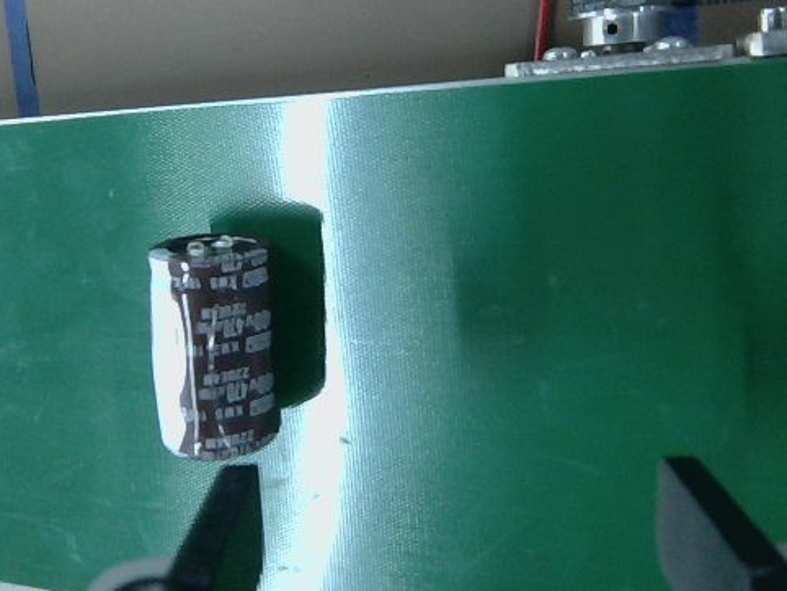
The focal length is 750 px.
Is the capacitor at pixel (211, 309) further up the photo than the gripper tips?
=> Yes
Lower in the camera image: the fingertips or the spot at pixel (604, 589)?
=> The spot at pixel (604, 589)
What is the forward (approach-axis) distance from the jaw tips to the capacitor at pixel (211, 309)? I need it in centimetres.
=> About 2.7 centimetres
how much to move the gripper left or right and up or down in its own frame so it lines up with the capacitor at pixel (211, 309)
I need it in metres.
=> Left: 0.058 metres, up: 0.032 metres
